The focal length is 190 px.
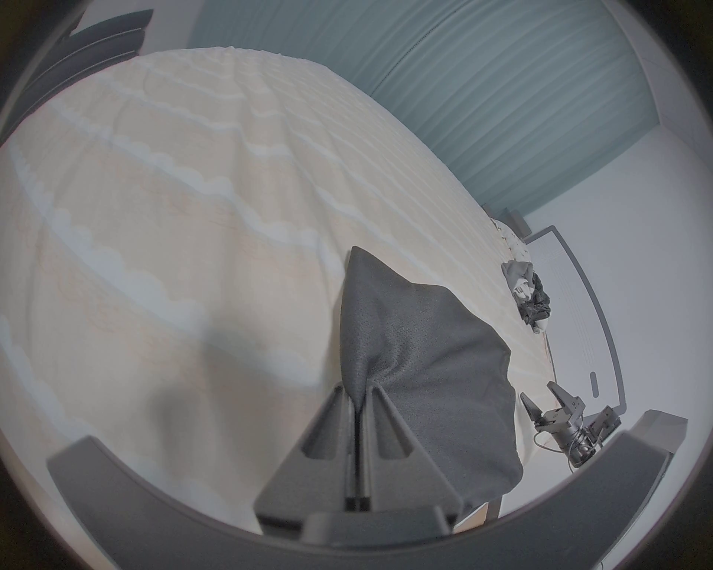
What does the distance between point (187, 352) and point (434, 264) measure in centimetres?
26.9

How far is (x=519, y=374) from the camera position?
13.76 inches

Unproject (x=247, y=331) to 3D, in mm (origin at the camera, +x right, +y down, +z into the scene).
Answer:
(-53, 23, 86)

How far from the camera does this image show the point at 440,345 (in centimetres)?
16.6

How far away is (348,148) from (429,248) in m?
0.19

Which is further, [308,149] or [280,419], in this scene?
[308,149]

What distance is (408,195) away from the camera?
30.9 cm

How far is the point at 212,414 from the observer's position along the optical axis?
0.06m

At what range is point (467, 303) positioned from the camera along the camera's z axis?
27.4 cm

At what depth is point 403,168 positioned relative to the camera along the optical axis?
37.6cm

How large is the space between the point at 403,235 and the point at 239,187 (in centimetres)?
18.4

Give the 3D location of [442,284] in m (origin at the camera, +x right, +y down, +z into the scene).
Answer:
(0.117, -0.001, 0.244)

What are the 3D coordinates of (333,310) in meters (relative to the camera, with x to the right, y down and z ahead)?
(-0.014, 0.016, 0.124)

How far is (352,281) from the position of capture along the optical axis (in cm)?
13.7

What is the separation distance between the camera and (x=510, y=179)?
4.013 ft

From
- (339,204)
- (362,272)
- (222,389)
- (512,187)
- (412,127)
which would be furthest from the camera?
(512,187)

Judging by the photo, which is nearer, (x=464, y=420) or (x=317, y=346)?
(x=317, y=346)

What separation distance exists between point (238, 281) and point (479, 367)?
0.869 feet

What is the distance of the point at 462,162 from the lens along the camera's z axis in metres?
1.23

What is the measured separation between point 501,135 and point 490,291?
4.857 feet

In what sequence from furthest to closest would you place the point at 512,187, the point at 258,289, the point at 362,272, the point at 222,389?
the point at 512,187, the point at 362,272, the point at 258,289, the point at 222,389

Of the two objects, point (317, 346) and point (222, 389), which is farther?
point (317, 346)

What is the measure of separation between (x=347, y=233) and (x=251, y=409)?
0.14 metres
